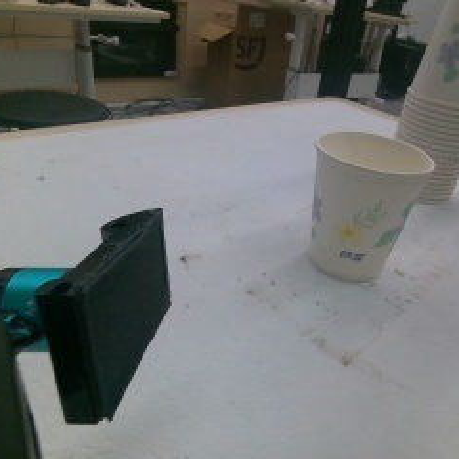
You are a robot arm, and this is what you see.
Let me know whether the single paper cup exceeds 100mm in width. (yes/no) no
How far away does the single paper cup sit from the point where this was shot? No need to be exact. 237mm
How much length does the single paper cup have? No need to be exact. 99mm
